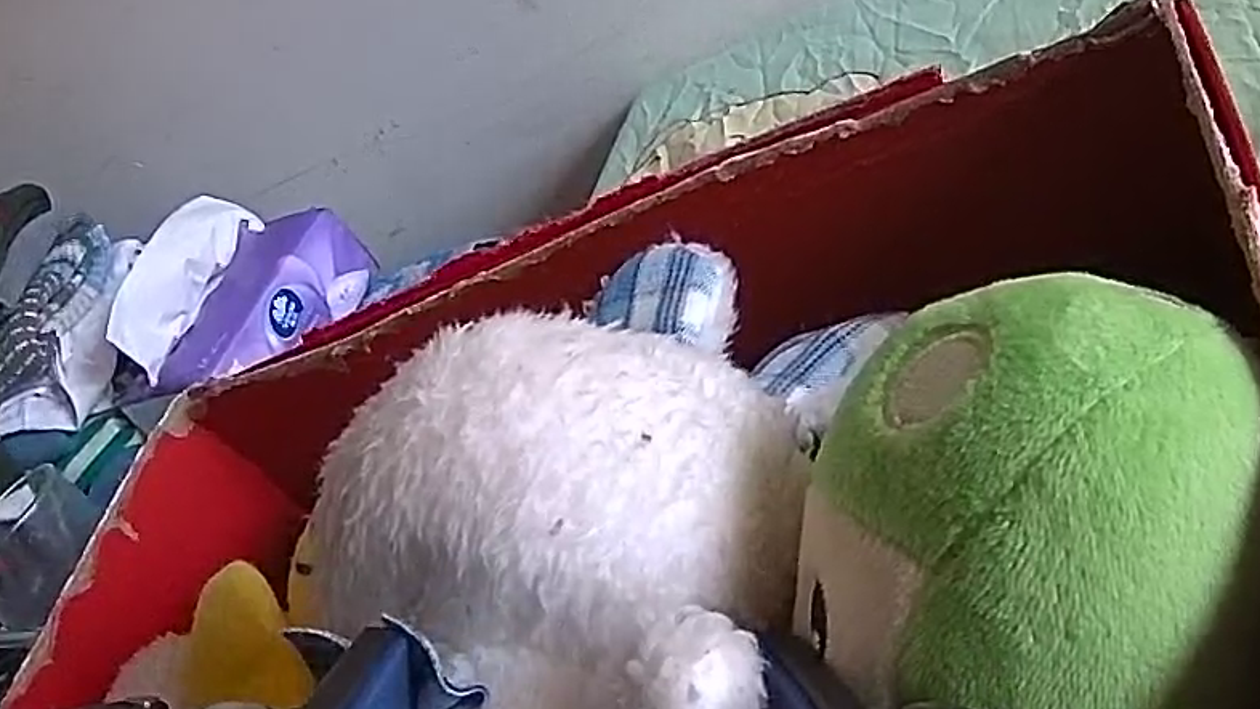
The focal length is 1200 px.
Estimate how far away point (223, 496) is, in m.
0.345
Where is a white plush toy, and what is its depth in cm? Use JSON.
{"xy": [576, 502], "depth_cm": 13.7}
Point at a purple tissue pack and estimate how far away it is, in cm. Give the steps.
Pixel: (298, 271)
Endpoints: (173, 348), (356, 237)
Size in the image = √((356 − 173)² + (348 − 237)²) = 214 px
Physical size ≈ 12.9 cm
Distance from the camera = focal length × physical size / size in the image = 1200 × 12.9 / 214 = 72.3 cm
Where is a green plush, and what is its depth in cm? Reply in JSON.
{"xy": [1057, 531], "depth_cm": 11.7}
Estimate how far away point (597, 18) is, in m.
0.670
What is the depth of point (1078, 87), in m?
0.210
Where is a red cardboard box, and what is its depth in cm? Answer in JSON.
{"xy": [1100, 154], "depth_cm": 21.7}
